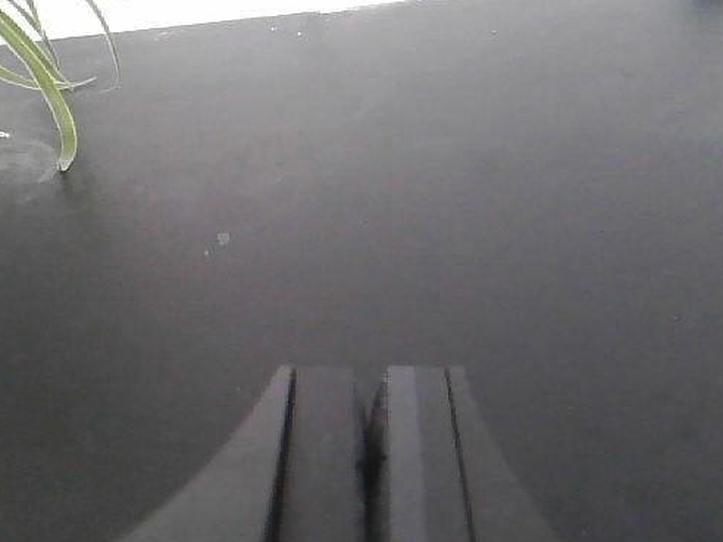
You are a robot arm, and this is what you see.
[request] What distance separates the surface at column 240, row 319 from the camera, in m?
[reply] Approximately 0.380 meters
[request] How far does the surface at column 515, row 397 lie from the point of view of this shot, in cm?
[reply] Approximately 31.1 centimeters
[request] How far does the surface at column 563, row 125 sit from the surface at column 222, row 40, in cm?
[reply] Approximately 43.1 centimeters
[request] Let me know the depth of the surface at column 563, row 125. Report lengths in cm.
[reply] Approximately 52.5 centimeters
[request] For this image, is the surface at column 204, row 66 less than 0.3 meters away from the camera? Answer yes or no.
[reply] No
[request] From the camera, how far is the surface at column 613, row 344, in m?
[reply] Approximately 0.331 meters
